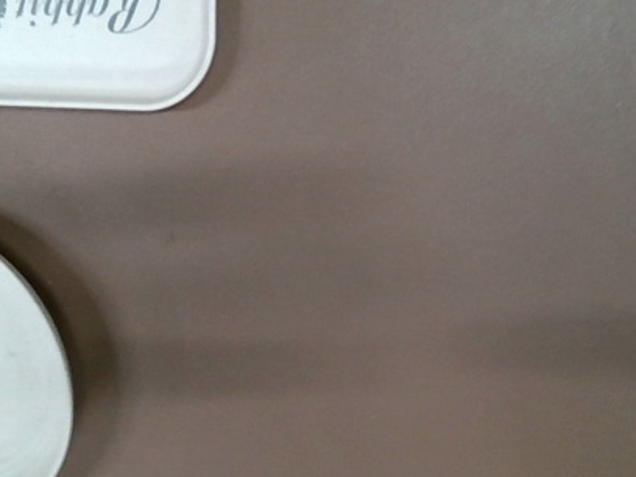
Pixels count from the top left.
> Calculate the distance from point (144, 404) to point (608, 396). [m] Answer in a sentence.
The distance from point (144, 404) to point (608, 396) is 0.248m.
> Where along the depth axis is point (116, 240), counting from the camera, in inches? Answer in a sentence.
Relative to the camera, point (116, 240) sits at a depth of 12.4in.
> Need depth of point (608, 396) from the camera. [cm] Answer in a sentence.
Point (608, 396) is at a depth of 30.8cm.
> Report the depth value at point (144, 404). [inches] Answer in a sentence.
Relative to the camera, point (144, 404) sits at a depth of 13.1in.
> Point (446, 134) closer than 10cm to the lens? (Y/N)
N
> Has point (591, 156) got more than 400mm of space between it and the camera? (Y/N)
N
